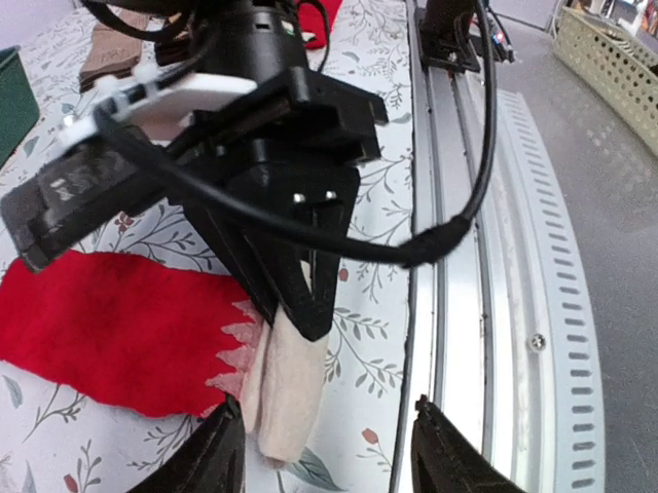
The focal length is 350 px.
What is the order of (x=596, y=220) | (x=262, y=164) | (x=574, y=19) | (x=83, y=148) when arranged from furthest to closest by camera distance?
1. (x=574, y=19)
2. (x=596, y=220)
3. (x=262, y=164)
4. (x=83, y=148)

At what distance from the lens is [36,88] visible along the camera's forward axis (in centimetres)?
31.5

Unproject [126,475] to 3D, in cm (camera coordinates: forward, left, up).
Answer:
(12.4, 9.6, -11.2)

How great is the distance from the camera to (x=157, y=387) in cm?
14.1

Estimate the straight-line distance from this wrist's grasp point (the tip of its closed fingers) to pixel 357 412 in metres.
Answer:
0.07

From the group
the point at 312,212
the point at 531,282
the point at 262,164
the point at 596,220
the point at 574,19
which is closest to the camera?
the point at 262,164

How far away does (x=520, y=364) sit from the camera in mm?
165

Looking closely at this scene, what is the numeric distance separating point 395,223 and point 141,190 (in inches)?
6.25

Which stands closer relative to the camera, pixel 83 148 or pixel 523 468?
pixel 83 148

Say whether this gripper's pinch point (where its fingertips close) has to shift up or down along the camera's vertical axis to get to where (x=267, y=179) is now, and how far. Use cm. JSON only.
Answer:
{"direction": "up", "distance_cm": 7.4}

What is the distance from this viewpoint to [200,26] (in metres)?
0.13

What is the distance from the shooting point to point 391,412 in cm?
15.3

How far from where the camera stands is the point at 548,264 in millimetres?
202

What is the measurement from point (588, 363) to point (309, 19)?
1.443 feet

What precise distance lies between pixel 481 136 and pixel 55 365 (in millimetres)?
345

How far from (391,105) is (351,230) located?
145 mm

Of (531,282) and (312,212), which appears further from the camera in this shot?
(531,282)

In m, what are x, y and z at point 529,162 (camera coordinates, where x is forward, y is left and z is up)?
(0.258, -0.173, 0.067)

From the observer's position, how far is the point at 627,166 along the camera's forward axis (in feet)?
0.91

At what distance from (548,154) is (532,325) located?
0.18 meters

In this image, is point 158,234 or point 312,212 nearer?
point 312,212

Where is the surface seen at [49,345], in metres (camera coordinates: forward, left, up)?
(0.146, 0.152, -0.057)

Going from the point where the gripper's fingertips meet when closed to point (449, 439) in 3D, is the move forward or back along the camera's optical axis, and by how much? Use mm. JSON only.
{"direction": "back", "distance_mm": 24}

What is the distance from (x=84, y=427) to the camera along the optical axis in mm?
133

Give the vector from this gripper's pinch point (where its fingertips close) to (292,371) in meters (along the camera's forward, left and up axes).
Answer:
(0.044, 0.014, -0.002)

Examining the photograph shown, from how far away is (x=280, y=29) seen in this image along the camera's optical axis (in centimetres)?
13.2

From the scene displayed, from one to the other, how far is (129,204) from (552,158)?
32.1cm
